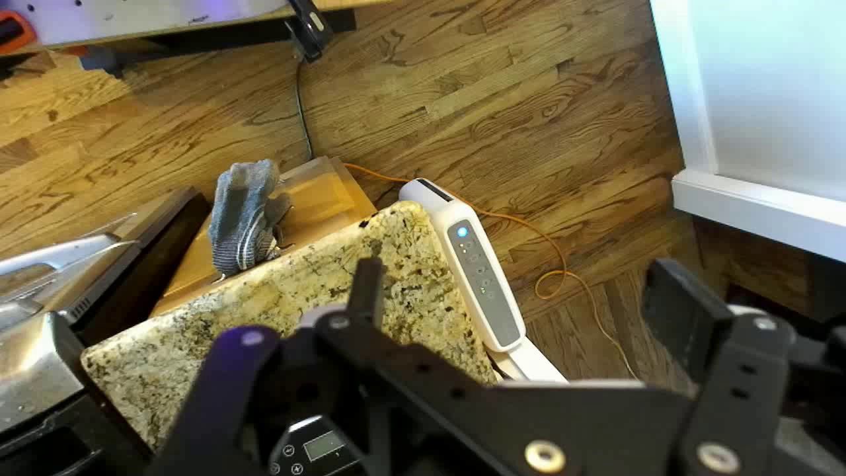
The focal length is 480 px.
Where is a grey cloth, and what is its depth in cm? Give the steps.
Position in the image: (244, 211)
Endpoints: (209, 223), (283, 213)
Apparent size = √((283 - 209)² + (223 - 213)²) = 75 px
Physical size ≈ 11.0 cm
Depth = focal length · physical size / apparent size = 480 · 11.0 / 75 = 70.4 cm
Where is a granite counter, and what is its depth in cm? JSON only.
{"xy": [423, 277], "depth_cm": 63.1}
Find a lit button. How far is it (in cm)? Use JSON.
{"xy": [462, 233], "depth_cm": 114.4}
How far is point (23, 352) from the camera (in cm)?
52.6
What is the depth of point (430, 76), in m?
1.531
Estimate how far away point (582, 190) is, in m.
1.789
